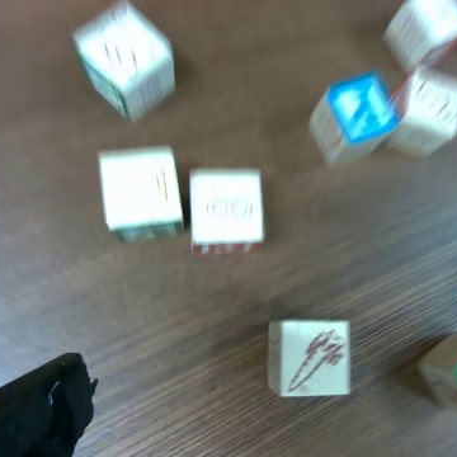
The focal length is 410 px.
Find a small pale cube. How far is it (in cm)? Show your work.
Location: (139, 170)
Opposite edges: (103, 198), (178, 189)
Apparent span = sqrt((178 - 103)^2 + (198 - 189)^2) = 76 px
Actual span: about 3.1 cm
Distance = focal length * actual span / apparent span = 410 * 3.1 / 76 = 16.7 cm
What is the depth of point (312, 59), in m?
0.24
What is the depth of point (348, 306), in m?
0.21
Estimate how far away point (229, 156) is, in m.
0.22
